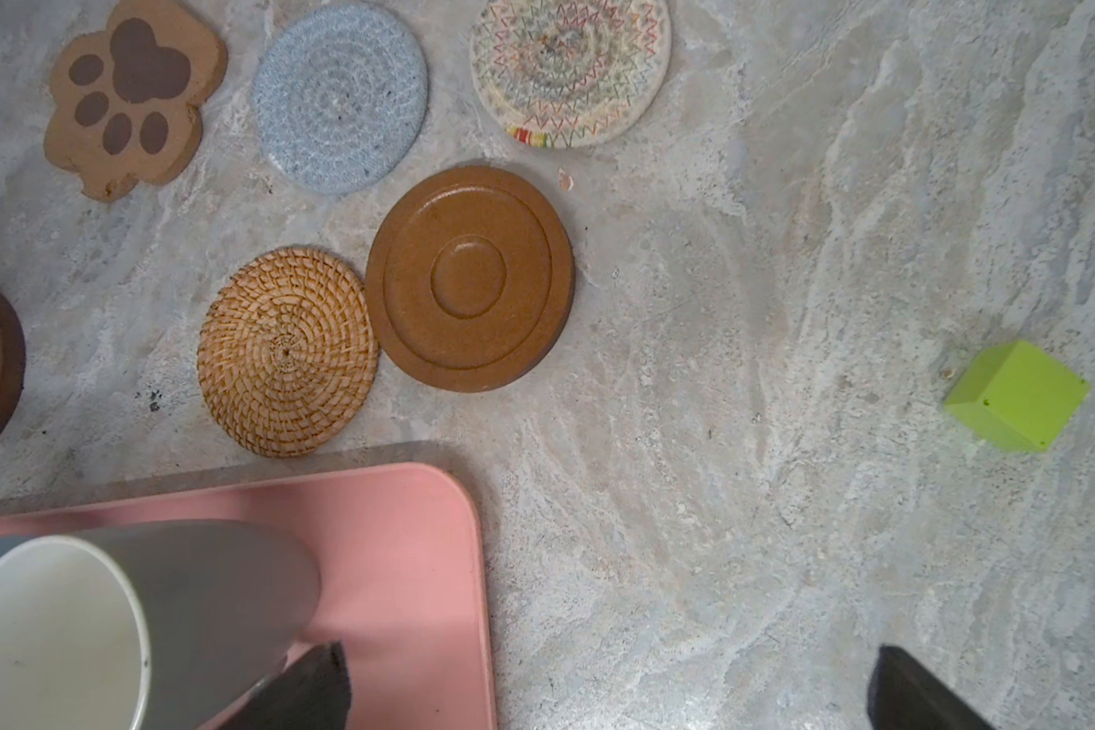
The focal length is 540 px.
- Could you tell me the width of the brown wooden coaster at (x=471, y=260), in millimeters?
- The width across the brown wooden coaster at (x=471, y=260) works out to 110 millimeters.
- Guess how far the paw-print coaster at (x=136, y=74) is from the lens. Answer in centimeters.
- In camera coordinates, the paw-print coaster at (x=136, y=74) has a depth of 33.3 centimeters.
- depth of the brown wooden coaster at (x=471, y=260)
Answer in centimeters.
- The z-distance from the camera to the brown wooden coaster at (x=471, y=260) is 27.7 centimeters.
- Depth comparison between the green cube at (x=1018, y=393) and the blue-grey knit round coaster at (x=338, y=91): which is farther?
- Between the blue-grey knit round coaster at (x=338, y=91) and the green cube at (x=1018, y=393), the one that lies farther from the camera is the blue-grey knit round coaster.
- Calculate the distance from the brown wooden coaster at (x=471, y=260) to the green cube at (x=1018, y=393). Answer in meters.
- The Euclidean distance from the brown wooden coaster at (x=471, y=260) to the green cube at (x=1018, y=393) measures 0.245 meters.
